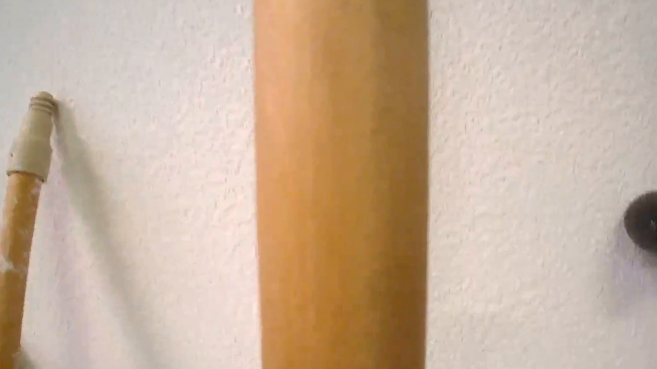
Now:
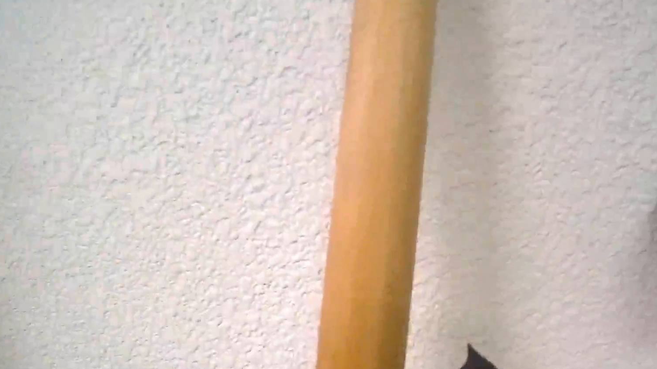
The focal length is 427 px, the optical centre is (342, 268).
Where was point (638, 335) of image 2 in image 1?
[612, 312]
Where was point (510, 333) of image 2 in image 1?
[520, 314]
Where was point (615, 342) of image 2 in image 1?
[596, 317]
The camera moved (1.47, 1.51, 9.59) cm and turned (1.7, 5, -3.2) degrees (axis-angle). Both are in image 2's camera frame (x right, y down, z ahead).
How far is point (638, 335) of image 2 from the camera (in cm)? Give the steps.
Same point in image 1: (612, 312)
Lens distortion: too large to triangulate
Depth by eye ~ 18.5 cm
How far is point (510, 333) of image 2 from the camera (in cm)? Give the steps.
Same point in image 1: (520, 314)
Lens distortion: small
Without the rotation = (520, 314) rotated by (-1.7, -5, 3.2) degrees = (475, 334)
Disparity in x = 475 - 510 = -35 px
Pixels from centre = 475 - 342 = 133 px
Depth = (focal length * move right - pixels from centre * move ahead) / disparity = (427 * 1.47 - 133 * 9.59) / (-35) = (627.69 - 1275.47) / (-35) = -647.78 / (-35) = 18.5 cm
